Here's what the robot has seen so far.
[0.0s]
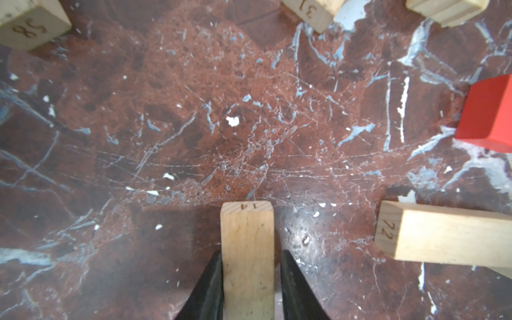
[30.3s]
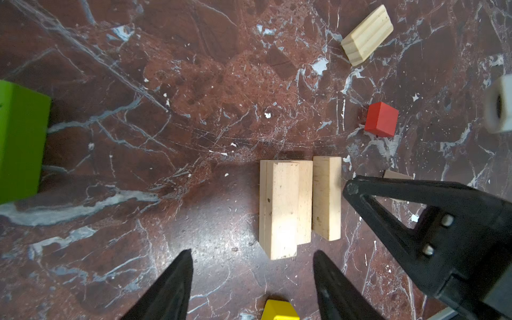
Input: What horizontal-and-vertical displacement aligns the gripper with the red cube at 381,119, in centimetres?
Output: 14.4 centimetres to the right, 3.5 centimetres up
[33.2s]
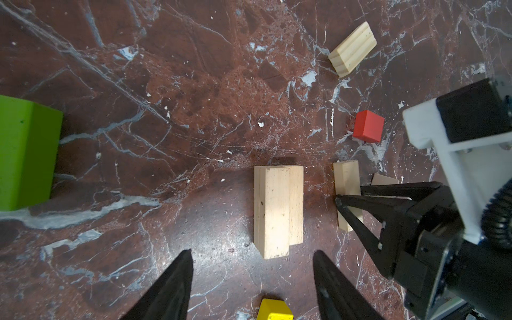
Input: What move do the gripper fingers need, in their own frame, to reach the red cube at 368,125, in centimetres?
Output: 13.9 centimetres to the right, 2.4 centimetres up, 14.7 centimetres forward
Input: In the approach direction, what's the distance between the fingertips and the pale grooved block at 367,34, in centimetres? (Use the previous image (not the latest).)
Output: 16.1 centimetres
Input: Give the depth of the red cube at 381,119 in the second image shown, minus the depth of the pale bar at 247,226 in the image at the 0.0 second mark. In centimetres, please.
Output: 11.8 centimetres
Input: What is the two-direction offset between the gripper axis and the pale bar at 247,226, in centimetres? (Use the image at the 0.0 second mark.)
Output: 0.3 centimetres to the left, 2.4 centimetres up
